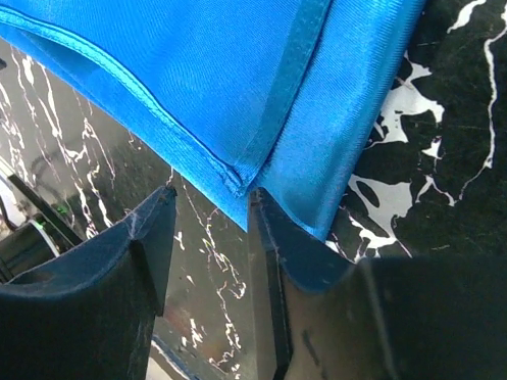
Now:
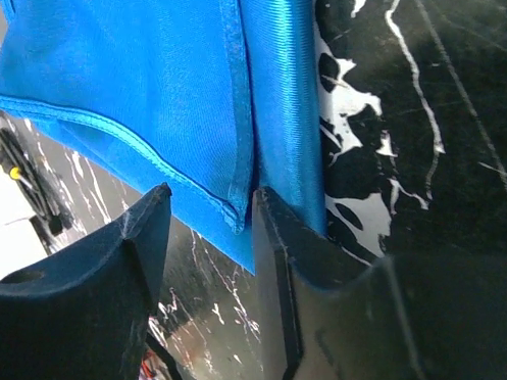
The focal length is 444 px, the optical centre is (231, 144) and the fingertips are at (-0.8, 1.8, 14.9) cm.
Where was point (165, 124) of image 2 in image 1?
[176, 73]
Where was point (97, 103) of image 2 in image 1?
[86, 26]
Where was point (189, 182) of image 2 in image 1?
[189, 137]
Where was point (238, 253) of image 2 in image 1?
[230, 209]
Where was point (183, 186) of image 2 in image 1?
[180, 138]
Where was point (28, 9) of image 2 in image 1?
out of view
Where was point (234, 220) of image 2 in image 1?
[236, 186]
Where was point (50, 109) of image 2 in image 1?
[22, 20]
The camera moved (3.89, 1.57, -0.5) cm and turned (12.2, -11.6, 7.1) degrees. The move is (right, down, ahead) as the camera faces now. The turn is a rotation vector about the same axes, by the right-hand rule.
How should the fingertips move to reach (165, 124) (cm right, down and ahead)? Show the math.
Match in image 1: (176, 73)
Lens distortion: small
With the camera's turn undone = (176, 73) rotated by (-12.2, 11.6, -7.1) degrees = (264, 170)
Disparity in x = 264 - 165 = 99 px
Pixels from centre = 264 - 231 = 33 px
Depth = (focal length × move right - pixels from centre × move ahead) / disparity = (444 × 3.89 - 33 × (-0.5)) / 99 = (1727.16 - (-16.5)) / 99 = 1743.66 / 99 = 17.6 cm
Right of the camera = (x - centre x) × depth / focal length = (165 - 231) × 17.6 / 444 = -2.6 cm
Down from the camera = (y - centre y) × depth / focal length = (124 - 144) × 17.6 / 444 = -0.8 cm
From the fingertips = (right, down, depth) - fingertips = (-2.6, -0.8, 17.6) - (-0.8, 1.8, 14.9) = (-1.8, -2.6, 2.7) cm
Between the fingers? no
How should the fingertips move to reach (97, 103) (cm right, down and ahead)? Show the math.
Match in image 1: (86, 26)
Lens distortion: small
With the camera's turn undone = (86, 26) rotated by (-12.2, 11.6, -7.1) degrees = (177, 138)
Disparity in x = 177 - 97 = 80 px
Pixels from centre = 177 - 231 = -54 px
Depth = (focal length × move right - pixels from centre × move ahead) / disparity = (444 × 3.89 - (-54) × (-0.5)) / 80 = (1727.16 - 27) / 80 = 1700.16 / 80 = 21.3 cm
Right of the camera = (x - centre x) × depth / focal length = (97 - 231) × 21.3 / 444 = -6.4 cm
Down from the camera = (y - centre y) × depth / focal length = (103 - 144) × 21.3 / 444 = -2.0 cm
From the fingertips = (right, down, depth) - fingertips = (-6.4, -2.0, 21.3) - (-0.8, 1.8, 14.9) = (-5.6, -3.8, 6.4) cm
Between the fingers? no
